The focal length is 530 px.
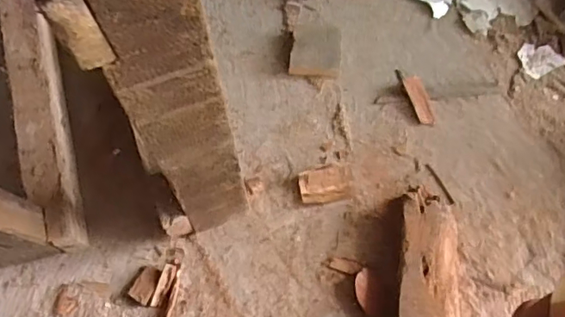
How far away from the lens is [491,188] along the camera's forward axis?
554 mm

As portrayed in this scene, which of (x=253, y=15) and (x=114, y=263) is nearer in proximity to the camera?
(x=114, y=263)

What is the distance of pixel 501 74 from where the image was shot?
0.60 metres

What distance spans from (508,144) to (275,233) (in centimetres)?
26.7

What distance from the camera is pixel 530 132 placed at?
57.5cm

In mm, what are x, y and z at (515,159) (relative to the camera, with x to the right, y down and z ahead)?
(247, 1, 566)

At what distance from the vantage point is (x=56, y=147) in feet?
1.68

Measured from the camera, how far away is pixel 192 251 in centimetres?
53.1

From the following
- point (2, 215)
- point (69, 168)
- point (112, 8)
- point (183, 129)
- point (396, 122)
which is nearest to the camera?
point (112, 8)

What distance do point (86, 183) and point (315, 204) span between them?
237mm

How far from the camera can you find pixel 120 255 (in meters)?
0.53

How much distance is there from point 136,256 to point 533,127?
0.44m

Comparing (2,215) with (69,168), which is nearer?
(2,215)

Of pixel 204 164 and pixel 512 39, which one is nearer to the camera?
pixel 204 164

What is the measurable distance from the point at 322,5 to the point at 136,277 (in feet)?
1.21

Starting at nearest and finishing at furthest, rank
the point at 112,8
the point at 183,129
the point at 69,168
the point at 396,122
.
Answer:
the point at 112,8, the point at 183,129, the point at 69,168, the point at 396,122

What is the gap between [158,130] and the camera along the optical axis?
0.34 m

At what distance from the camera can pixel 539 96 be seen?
59.1 centimetres

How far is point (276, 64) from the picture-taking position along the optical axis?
60.5 cm

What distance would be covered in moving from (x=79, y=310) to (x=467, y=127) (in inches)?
17.18

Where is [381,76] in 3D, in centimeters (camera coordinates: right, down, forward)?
(11.1, -9.2, 59.9)

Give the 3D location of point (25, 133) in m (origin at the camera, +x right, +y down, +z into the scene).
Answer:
(-0.245, -0.023, 0.509)

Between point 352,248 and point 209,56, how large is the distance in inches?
11.81
